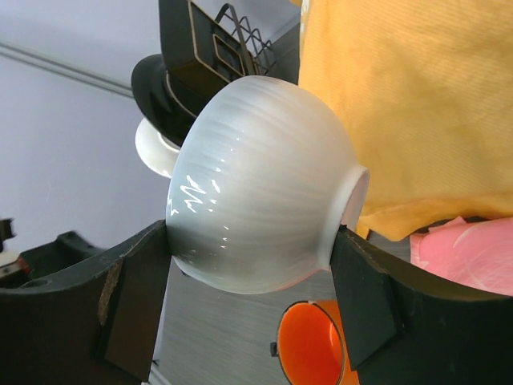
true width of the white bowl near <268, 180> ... 7 cm
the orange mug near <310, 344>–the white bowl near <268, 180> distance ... 29 cm
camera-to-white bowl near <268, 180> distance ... 12 cm
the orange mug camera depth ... 35 cm
